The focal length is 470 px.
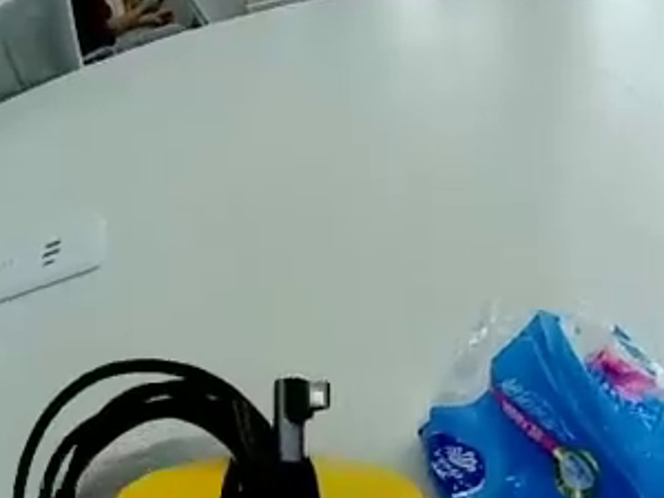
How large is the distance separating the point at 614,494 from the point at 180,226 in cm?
26.9

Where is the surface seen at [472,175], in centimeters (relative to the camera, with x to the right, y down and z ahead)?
(9.1, -4.6, 28.8)

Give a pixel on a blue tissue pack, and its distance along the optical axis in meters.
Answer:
[614, 490], 0.103 meters

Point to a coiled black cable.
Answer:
(94,423)

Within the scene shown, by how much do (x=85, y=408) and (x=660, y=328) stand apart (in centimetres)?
27.6

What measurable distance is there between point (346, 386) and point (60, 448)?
119 millimetres

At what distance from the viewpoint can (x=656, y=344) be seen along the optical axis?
0.177m

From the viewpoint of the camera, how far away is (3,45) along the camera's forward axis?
70.7 cm

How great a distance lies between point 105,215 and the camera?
31.0 centimetres

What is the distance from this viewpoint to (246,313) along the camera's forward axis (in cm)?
22.5

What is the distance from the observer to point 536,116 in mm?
341

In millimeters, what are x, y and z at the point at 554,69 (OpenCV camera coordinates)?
(233, -179, 415)

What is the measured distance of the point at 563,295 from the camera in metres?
0.208

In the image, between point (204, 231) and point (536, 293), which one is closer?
point (536, 293)

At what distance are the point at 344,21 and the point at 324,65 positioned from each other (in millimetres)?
203

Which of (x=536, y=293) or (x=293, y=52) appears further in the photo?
(x=293, y=52)

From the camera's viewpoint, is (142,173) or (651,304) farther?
(142,173)

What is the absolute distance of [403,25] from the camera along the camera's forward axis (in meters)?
0.574

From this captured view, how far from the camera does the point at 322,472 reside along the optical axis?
100mm
